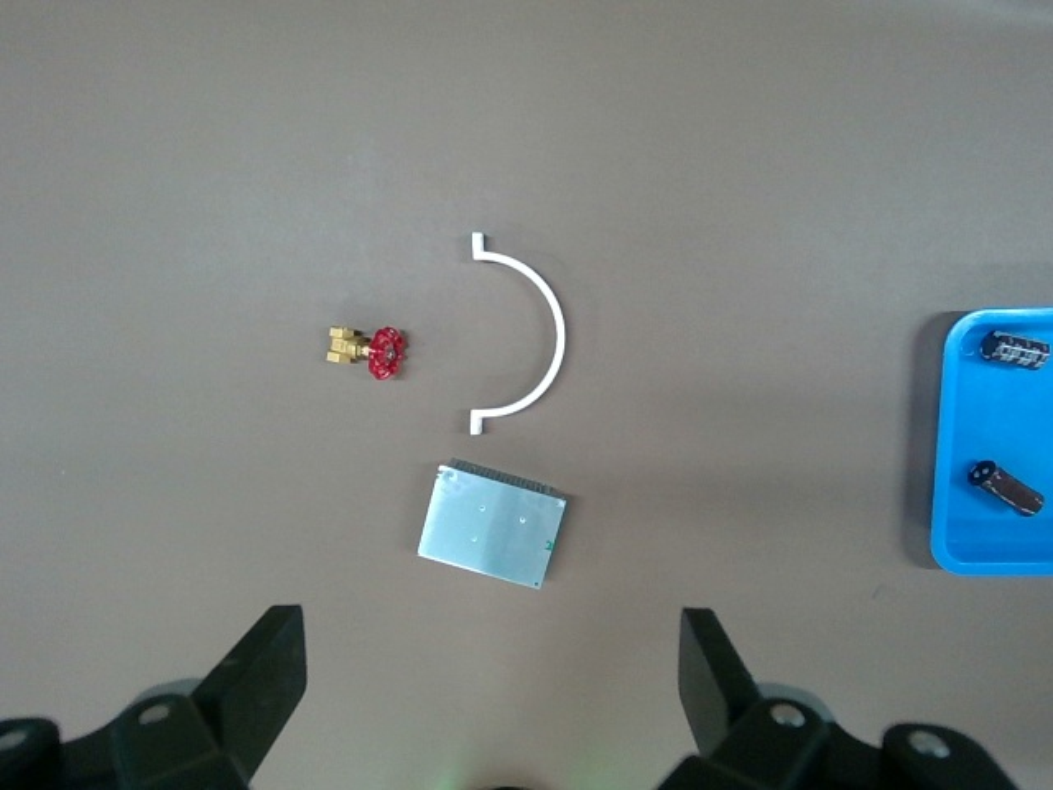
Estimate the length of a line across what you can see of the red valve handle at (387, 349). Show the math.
Physical size ~ 4.8 cm
Endpoints: (387, 328), (387, 377)
Apparent size = 377 - 328 = 49 px
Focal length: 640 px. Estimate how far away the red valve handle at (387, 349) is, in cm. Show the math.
Distance = focal length * physical size / apparent size = 640 * 4.8 / 49 = 62.7 cm
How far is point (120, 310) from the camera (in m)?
0.659
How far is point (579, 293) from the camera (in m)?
0.636
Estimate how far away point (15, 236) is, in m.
0.652
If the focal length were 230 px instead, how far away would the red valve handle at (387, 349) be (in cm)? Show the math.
Distance = focal length * physical size / apparent size = 230 * 4.8 / 49 = 22.5 cm
